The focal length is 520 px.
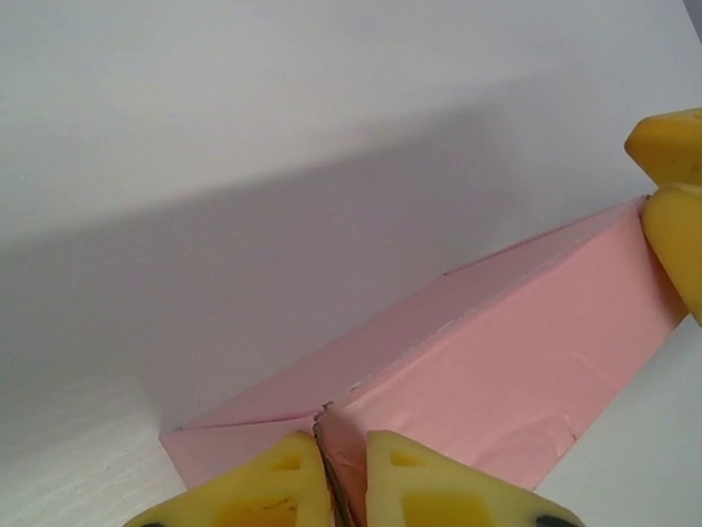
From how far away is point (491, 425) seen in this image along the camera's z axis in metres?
0.108

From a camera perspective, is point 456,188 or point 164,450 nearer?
point 164,450

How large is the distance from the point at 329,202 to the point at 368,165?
33 millimetres

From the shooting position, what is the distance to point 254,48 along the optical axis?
0.736 feet

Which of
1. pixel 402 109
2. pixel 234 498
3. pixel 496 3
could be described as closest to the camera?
pixel 234 498

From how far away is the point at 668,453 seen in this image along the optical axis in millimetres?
335

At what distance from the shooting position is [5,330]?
0.146 m

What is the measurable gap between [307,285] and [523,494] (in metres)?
0.148

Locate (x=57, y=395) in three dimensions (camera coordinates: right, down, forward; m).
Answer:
(-0.087, 0.039, 0.150)

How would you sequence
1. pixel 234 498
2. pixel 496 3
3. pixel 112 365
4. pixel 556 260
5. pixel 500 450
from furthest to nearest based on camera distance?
1. pixel 496 3
2. pixel 112 365
3. pixel 556 260
4. pixel 500 450
5. pixel 234 498

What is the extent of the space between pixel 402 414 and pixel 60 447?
11.0 centimetres

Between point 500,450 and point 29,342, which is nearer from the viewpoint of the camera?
point 500,450

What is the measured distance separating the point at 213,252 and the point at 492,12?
0.261 metres

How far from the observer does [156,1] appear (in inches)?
7.96

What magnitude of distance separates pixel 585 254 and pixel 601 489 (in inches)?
8.12

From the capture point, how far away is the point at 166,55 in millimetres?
199

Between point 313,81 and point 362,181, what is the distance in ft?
0.166

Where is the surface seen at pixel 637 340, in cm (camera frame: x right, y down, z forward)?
(7.8, 2.1, 14.4)

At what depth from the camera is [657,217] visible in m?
0.160

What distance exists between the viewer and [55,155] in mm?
166

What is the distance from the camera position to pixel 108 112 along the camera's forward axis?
0.180 meters

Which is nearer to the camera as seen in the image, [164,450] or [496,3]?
[164,450]

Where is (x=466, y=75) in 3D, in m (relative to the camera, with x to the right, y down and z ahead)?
(0.067, -0.110, 0.308)
